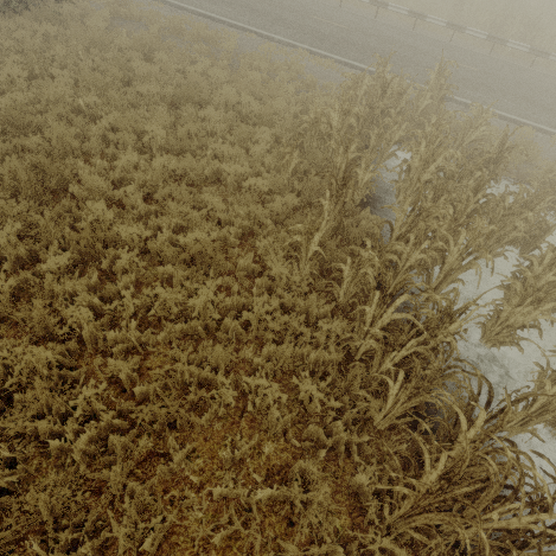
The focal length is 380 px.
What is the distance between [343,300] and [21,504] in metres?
4.50

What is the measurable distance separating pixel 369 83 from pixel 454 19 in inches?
635

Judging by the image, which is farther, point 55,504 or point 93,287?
point 93,287

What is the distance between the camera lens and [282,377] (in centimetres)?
537

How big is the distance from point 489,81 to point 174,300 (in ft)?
49.3

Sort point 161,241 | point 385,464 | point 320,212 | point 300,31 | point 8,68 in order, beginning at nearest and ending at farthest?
point 385,464 → point 161,241 → point 320,212 → point 8,68 → point 300,31

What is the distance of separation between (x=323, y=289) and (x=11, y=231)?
15.6 feet

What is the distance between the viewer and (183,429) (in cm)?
482

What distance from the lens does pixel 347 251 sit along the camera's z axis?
6802 millimetres

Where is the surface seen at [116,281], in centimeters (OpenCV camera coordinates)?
(-223, 2, 555)

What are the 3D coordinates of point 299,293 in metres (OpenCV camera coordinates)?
(0.34, 0.21, 5.76)

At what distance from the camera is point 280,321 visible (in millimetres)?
5340

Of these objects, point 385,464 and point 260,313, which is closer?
point 385,464

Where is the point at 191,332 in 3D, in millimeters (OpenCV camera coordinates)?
(-1203, 746, 5613)

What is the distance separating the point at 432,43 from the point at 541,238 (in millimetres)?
13491

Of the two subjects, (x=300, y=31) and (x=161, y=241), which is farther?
(x=300, y=31)

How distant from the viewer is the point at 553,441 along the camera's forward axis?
5.41 m

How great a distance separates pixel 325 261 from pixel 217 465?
3.38 meters

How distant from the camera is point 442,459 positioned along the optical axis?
3.29 meters

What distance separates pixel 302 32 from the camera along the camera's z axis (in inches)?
563

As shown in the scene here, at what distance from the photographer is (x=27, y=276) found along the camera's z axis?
575cm

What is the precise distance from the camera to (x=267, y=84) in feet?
34.5

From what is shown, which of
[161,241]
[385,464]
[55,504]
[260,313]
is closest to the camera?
[55,504]
